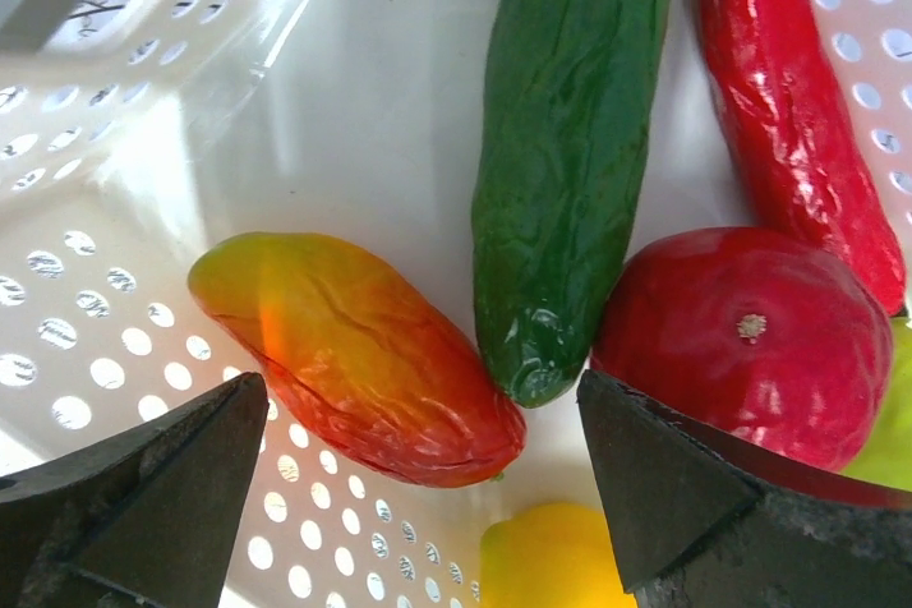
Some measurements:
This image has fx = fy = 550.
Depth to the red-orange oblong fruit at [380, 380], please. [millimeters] 145 mm
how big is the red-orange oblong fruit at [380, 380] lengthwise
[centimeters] 9.9 cm
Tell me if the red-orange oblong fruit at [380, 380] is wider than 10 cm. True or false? false
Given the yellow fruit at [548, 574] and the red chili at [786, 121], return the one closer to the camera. the red chili
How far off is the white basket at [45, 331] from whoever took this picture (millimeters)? 127 mm
